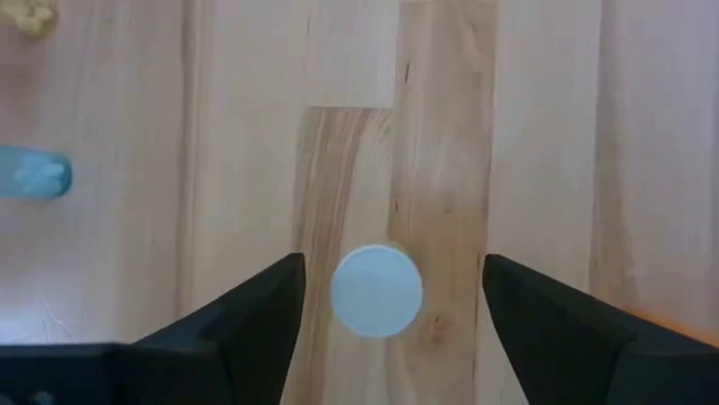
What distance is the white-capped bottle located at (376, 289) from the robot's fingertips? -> Around 1.0 cm to the white-capped bottle located at (376, 289).
